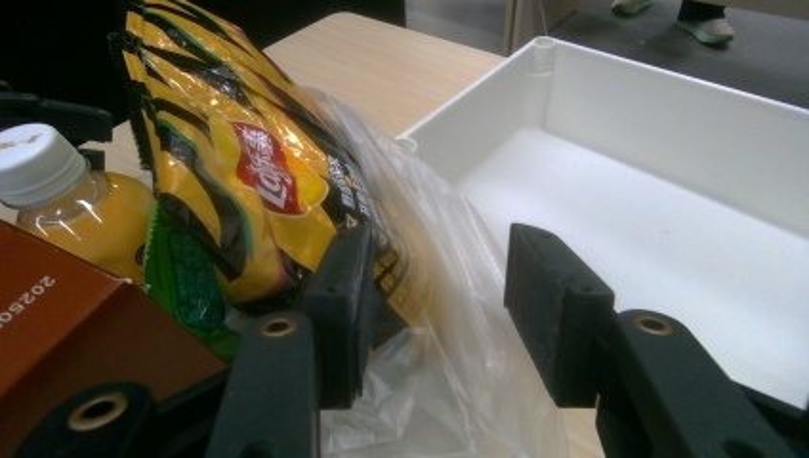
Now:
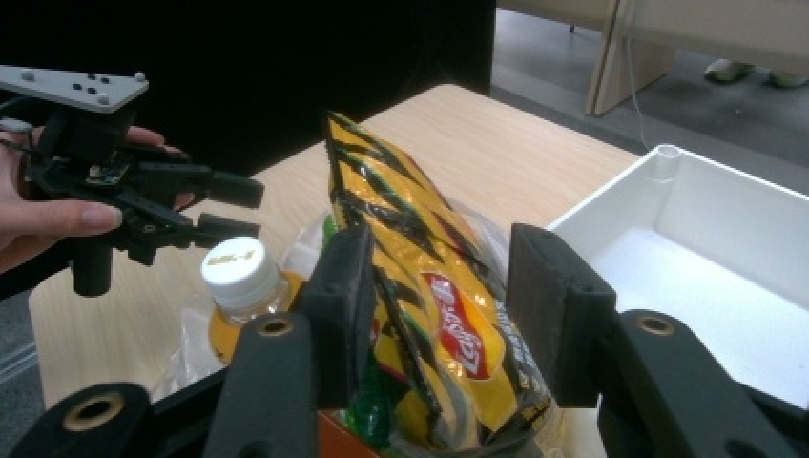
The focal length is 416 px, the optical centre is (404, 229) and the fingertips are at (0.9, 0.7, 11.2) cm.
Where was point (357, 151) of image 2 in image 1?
[160, 9]
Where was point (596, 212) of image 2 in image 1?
[473, 109]
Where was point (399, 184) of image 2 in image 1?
[214, 43]
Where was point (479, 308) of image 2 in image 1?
[307, 161]
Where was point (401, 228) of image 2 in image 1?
[202, 73]
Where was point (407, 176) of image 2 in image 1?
[229, 41]
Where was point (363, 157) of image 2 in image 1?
[166, 13]
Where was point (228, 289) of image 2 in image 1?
[4, 178]
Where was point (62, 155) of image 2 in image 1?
out of view
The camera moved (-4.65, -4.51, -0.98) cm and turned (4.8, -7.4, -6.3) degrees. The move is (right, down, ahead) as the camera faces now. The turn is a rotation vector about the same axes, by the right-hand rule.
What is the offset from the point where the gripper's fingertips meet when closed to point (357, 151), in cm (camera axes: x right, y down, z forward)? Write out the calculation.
Match in image 1: (160, 9)
Lens distortion: small
Corrected for the turn = (160, 9) rotated by (-4.8, 7.4, 6.3) degrees = (256, 43)
Parallax in y = 43 - 151 = -108 px
Pixels from centre = 43 - 229 = -186 px
Depth = (focal length * move down - pixels from centre * move ahead) / parallax = (416 * (-4.51) - (-186) * (-0.98)) / (-108) = (-1876.16 - 182.28) / (-108) = -2058.44 / (-108) = 19.1 cm
Right of the camera = (x - centre x) * depth / focal length = (357 - 404) * 19.1 / 416 = -2.2 cm
Down from the camera = (y - centre y) * depth / focal length = (151 - 229) * 19.1 / 416 = -3.6 cm
Offset = (right, down, depth) - fingertips = (-2.2, -3.6, 19.1) - (0.9, 0.7, 11.2) = (-3.1, -4.3, 7.9) cm
If I closed now, would that point be between the fingertips? no
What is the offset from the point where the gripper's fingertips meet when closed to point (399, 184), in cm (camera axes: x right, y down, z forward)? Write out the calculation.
Match in image 1: (214, 43)
Lens distortion: small
Corrected for the turn = (214, 43) rotated by (-4.8, 7.4, 6.3) degrees = (298, 75)
Parallax in y = 75 - 184 = -109 px
Pixels from centre = 75 - 229 = -154 px
Depth = (focal length * move down - pixels from centre * move ahead) / parallax = (416 * (-4.51) - (-154) * (-0.98)) / (-109) = (-1876.16 - 150.92) / (-109) = -2027.08 / (-109) = 18.6 cm
Right of the camera = (x - centre x) * depth / focal length = (399 - 404) * 18.6 / 416 = -0.2 cm
Down from the camera = (y - centre y) * depth / focal length = (184 - 229) * 18.6 / 416 = -2.0 cm
Offset = (right, down, depth) - fingertips = (-0.2, -2.0, 18.6) - (0.9, 0.7, 11.2) = (-1.1, -2.7, 7.4) cm
If I closed now, would that point be between the fingertips? no
